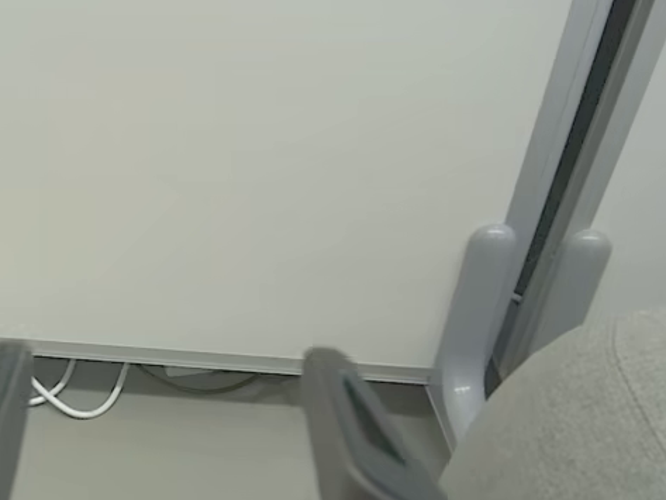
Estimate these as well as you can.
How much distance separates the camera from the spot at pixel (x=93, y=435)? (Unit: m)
0.672m
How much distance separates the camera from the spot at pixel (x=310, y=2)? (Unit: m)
0.549m
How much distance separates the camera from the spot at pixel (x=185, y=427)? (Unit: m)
0.708m
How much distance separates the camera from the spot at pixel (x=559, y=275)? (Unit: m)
0.683m
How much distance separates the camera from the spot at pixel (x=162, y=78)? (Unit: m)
0.560m
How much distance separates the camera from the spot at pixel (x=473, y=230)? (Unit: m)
0.660m
